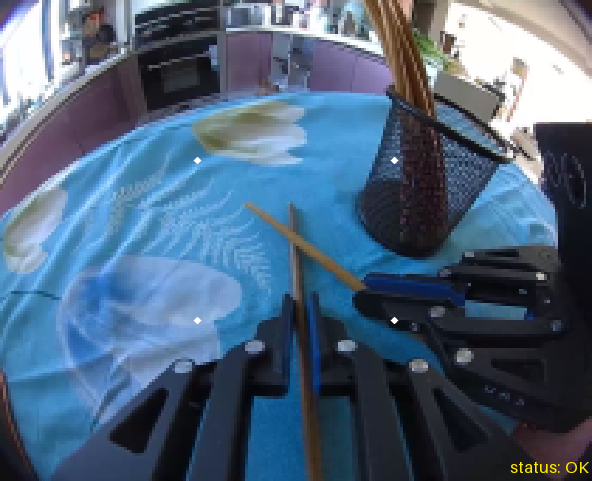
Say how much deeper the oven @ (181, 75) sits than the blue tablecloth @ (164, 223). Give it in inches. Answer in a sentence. The oven @ (181, 75) sits deeper in the scene than the blue tablecloth @ (164, 223), by 55 inches.
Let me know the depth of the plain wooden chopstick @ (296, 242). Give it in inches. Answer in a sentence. The plain wooden chopstick @ (296, 242) is at a depth of 6 inches.
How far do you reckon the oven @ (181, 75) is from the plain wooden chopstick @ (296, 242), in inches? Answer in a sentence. From the oven @ (181, 75) to the plain wooden chopstick @ (296, 242) it is 91 inches.
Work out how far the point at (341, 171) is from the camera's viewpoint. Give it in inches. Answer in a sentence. The distance between the lens and the point at (341, 171) is 8 inches.
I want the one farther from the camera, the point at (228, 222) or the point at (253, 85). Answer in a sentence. Of the point at (228, 222) and the point at (253, 85), the one sitting further away is the point at (253, 85).
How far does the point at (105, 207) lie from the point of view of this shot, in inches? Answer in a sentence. Judging by eye, the point at (105, 207) is 6 inches from the camera.
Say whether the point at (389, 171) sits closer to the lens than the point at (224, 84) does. yep
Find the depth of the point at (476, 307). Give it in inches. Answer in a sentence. Relative to the camera, the point at (476, 307) sits at a depth of 5 inches.
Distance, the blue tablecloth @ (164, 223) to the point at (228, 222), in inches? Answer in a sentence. The Euclidean distance from the blue tablecloth @ (164, 223) to the point at (228, 222) measures 2 inches.
